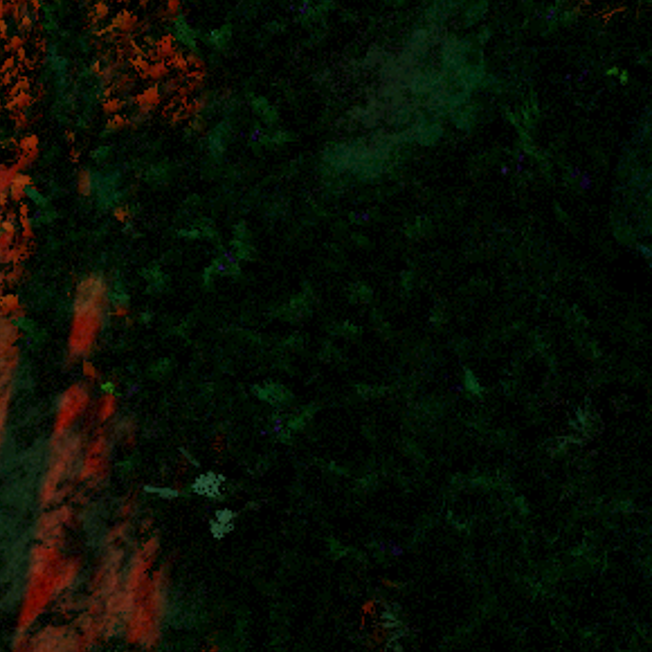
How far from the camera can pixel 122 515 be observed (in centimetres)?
592

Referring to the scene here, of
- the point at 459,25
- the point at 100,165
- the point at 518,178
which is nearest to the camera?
the point at 518,178

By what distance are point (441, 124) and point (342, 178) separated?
84cm

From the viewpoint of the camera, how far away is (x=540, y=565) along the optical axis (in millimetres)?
3673

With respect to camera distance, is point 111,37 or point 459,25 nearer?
point 459,25

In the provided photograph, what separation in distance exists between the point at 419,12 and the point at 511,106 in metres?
1.34

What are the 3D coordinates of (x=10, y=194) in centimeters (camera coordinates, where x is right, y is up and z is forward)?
(-337, 141, 868)

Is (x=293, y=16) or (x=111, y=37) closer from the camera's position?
(x=293, y=16)

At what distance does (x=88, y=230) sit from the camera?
7364 millimetres

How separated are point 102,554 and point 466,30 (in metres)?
4.78

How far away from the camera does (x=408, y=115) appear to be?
17.1 feet

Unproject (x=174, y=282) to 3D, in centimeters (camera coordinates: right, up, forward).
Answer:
(-121, 35, 632)

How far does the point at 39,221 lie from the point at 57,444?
2392 millimetres

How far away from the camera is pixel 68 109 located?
8.12m

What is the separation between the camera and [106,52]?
305 inches

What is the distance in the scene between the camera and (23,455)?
22.6ft

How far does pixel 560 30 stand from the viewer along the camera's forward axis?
4624 millimetres

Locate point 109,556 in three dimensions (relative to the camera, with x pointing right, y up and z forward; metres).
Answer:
(-1.64, -1.81, 5.83)

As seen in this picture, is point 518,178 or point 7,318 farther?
point 7,318

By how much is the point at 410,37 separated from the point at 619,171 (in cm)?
228

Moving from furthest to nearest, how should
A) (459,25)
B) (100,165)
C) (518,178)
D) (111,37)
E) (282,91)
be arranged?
(111,37)
(100,165)
(282,91)
(459,25)
(518,178)

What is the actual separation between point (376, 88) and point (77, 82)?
3.91 meters

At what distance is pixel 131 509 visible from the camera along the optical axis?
590 cm
